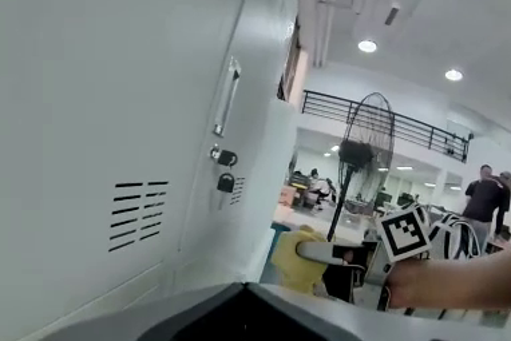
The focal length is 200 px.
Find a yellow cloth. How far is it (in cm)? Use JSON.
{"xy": [298, 273], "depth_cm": 30.7}
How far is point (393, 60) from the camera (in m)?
4.134
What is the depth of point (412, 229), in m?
0.226
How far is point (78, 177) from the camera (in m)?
0.106
